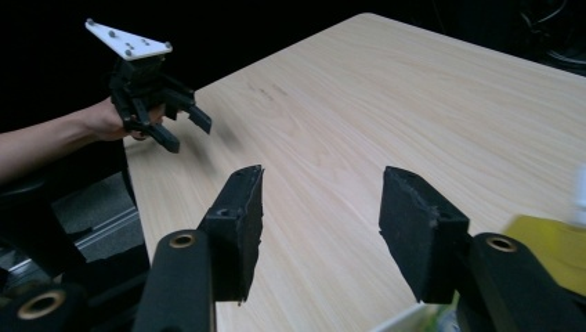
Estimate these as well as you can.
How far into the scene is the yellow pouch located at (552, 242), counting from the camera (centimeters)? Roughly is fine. 26 centimeters
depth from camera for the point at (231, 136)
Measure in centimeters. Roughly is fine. 48 centimeters
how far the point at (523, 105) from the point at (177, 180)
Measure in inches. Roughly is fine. 19 inches
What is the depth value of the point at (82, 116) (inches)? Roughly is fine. 18 inches
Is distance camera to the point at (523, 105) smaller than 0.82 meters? yes
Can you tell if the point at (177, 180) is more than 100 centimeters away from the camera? no
